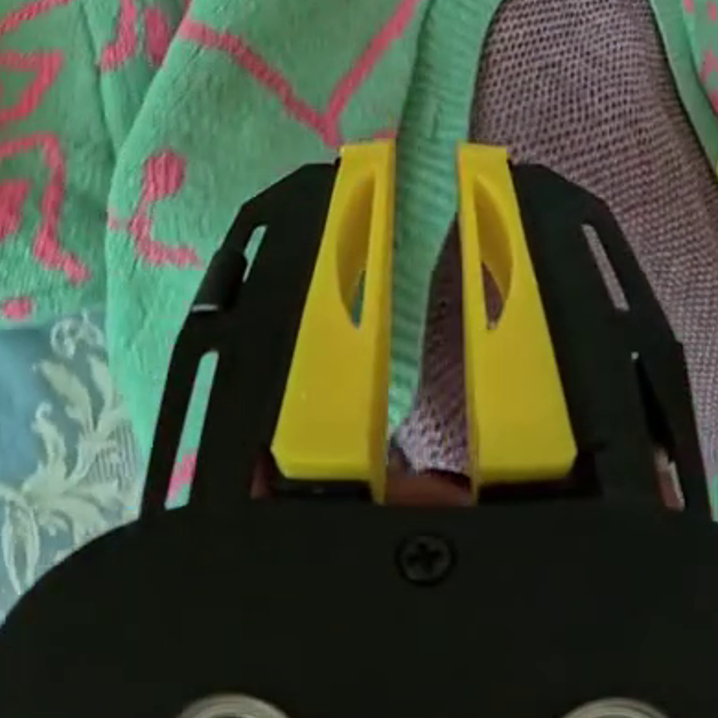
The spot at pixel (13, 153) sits 173 millimeters from the camera.
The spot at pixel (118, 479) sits 248 millimeters from the camera.
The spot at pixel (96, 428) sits 239 millimeters from the camera.
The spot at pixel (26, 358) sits 221 millimeters from the camera.
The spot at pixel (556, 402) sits 73 millimeters from the camera.
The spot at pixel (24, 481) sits 234 millimeters from the camera.
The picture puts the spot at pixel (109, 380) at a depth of 236 millimeters.
